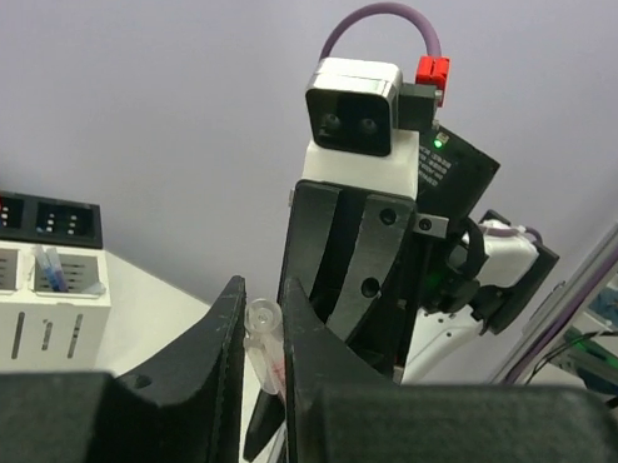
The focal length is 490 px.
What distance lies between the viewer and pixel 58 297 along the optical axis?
0.548 metres

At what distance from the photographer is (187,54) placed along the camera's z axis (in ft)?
2.427

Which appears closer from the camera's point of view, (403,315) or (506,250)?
(403,315)

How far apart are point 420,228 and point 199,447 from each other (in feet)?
0.621

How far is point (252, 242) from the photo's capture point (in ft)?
2.731

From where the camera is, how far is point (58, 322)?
1.824ft

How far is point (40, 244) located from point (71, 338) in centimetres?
12.6

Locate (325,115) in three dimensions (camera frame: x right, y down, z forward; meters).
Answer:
(0.008, -0.055, 0.232)

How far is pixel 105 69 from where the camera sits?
78.2 cm

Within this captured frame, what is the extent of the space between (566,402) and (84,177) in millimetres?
943

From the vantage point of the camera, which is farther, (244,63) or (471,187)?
(244,63)

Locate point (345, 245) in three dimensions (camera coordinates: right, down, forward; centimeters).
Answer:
(1.7, 0.7, 23.6)

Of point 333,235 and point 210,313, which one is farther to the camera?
point 333,235

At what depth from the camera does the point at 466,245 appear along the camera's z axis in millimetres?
373

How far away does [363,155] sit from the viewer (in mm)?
246

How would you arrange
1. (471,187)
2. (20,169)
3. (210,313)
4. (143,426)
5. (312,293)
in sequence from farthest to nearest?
(20,169)
(471,187)
(312,293)
(210,313)
(143,426)

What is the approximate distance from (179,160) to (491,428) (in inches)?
32.30

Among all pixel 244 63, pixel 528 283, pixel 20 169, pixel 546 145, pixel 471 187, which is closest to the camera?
pixel 471 187

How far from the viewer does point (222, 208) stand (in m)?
0.822

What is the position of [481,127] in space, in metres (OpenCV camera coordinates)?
(0.235, -0.143, 0.677)

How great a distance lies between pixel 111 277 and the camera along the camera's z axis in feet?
2.638

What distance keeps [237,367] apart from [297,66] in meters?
0.658

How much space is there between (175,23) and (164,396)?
0.763 metres
